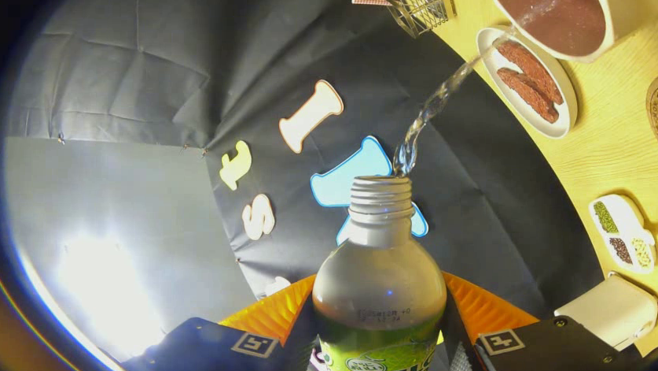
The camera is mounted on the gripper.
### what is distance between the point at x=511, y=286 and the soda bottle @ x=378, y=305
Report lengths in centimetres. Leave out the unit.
57.1

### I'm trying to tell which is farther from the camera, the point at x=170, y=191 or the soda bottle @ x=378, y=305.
point at x=170, y=191

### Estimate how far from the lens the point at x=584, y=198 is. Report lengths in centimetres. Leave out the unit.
25.6

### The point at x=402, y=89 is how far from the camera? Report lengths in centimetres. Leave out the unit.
63.3

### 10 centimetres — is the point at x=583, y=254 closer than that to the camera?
No

